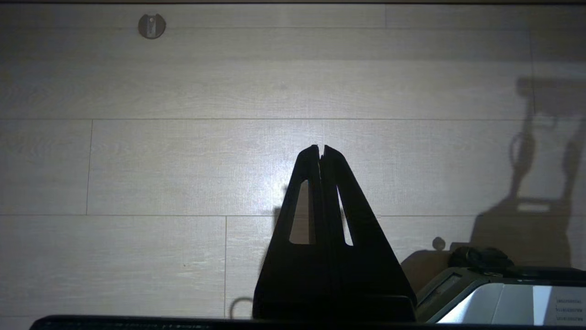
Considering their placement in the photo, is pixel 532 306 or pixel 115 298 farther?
pixel 115 298

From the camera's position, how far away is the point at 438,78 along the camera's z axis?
2.022 ft

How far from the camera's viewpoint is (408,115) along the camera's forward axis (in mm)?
611

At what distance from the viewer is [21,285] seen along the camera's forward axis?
0.584m

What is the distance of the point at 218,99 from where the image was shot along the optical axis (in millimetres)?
613

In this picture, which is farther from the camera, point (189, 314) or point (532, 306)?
point (189, 314)

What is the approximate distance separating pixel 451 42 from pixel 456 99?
0.122 m

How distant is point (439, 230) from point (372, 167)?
18.3 centimetres

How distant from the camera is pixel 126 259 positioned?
1.928 feet

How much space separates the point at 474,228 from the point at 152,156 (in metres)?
0.668

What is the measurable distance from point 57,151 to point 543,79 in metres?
1.016

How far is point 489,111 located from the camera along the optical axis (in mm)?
612

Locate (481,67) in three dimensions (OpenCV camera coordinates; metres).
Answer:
(0.393, -0.207, 0.618)

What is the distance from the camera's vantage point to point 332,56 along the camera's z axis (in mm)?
619

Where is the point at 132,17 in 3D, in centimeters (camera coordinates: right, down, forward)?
(-34.2, -31.6, 62.3)

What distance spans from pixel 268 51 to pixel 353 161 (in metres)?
0.286

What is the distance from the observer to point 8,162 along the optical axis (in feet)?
1.977

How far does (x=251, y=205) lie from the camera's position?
0.596 metres

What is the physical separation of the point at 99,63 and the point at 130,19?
113mm

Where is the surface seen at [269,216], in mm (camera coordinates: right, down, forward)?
(-48, 99, 594)

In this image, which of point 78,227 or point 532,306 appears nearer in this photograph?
point 532,306
